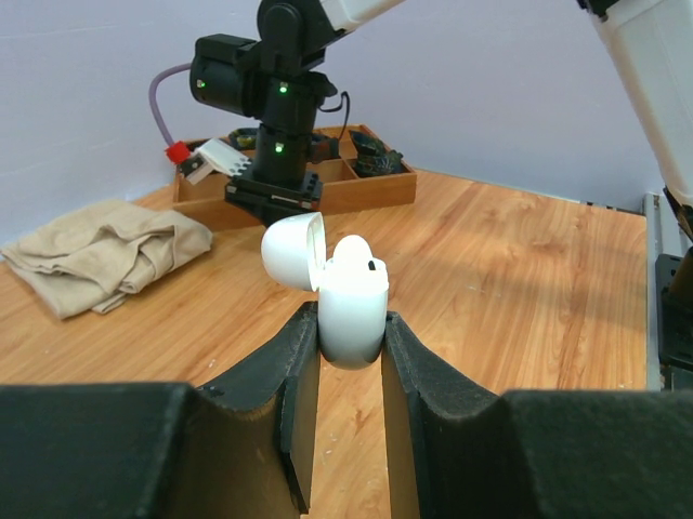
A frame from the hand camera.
**Give the depth of the open white charging case located at (349, 283) relative to the camera.
a: 11.6 cm b: 6.0 cm**
a

**How far from the camera would you say point (89, 169) is?
a: 62.2 cm b: 16.3 cm c: 31.9 cm**
a

**Range to point (653, 48)?
a: 66.6 cm b: 21.1 cm c: 30.9 cm d: 45.4 cm**
c

**Point (476, 289) and point (104, 222): how much farther off is the second one?
a: 5.3 cm b: 8.0 cm**
b

**Length of the straight line joining point (476, 289) and the open white charging case located at (349, 283)?
a: 25.2 cm b: 95.1 cm c: 61.1 cm d: 39.2 cm**
d

